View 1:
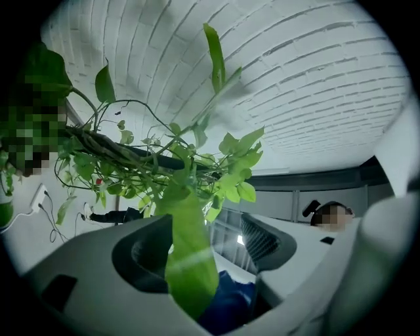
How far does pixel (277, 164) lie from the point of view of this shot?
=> 1334 millimetres
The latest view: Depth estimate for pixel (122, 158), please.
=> 303 millimetres
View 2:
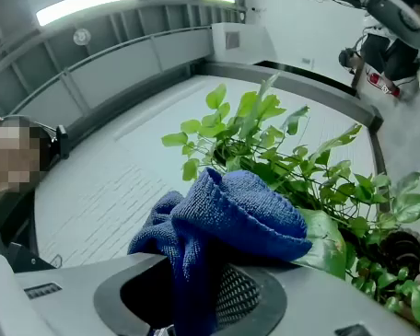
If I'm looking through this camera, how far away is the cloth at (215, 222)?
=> 76 millimetres
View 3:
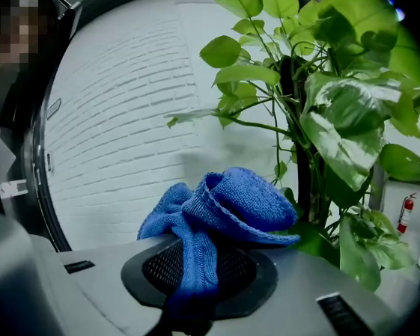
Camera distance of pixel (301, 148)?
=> 237 millimetres
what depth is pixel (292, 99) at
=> 212 millimetres
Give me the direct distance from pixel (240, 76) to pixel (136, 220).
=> 751 millimetres
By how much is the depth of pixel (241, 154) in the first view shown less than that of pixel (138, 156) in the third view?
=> 73 millimetres
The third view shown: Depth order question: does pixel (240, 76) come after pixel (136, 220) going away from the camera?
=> no
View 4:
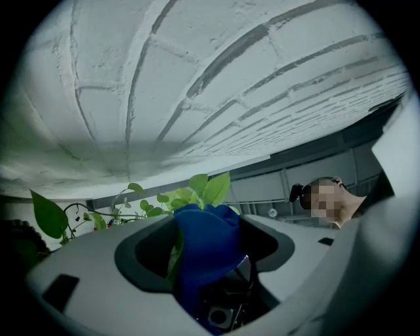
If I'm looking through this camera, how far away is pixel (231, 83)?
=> 109 millimetres
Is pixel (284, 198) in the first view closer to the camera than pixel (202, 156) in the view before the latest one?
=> no
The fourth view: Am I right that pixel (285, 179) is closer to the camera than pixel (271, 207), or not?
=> yes
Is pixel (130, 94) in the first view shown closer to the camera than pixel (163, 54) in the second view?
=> yes
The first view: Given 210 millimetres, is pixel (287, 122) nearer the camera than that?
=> no
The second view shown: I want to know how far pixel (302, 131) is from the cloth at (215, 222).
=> 1663 millimetres
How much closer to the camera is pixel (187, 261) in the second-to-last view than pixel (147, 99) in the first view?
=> 382 millimetres
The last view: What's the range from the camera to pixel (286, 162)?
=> 1834 millimetres
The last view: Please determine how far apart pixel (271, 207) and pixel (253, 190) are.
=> 742 millimetres
